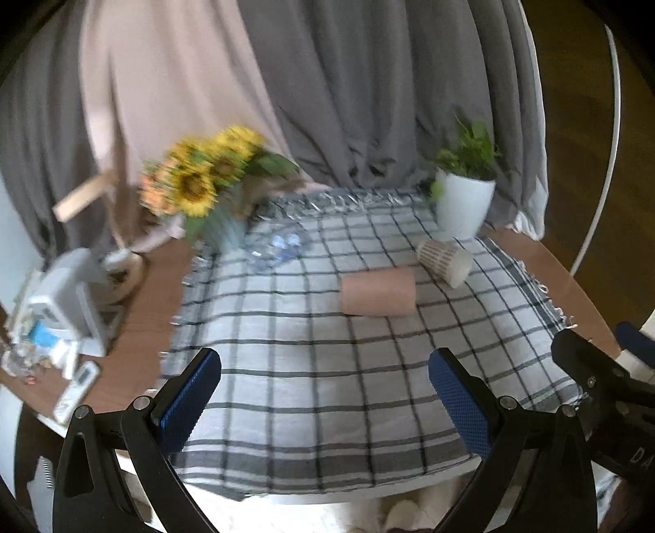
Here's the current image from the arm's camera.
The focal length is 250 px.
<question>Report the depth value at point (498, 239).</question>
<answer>~52.3 cm</answer>
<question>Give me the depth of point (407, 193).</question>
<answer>~64.0 cm</answer>
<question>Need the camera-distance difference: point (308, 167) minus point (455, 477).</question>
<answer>~44.4 cm</answer>
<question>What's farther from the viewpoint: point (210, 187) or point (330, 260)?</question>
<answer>Point (330, 260)</answer>
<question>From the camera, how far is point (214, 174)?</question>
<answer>~37.5 cm</answer>
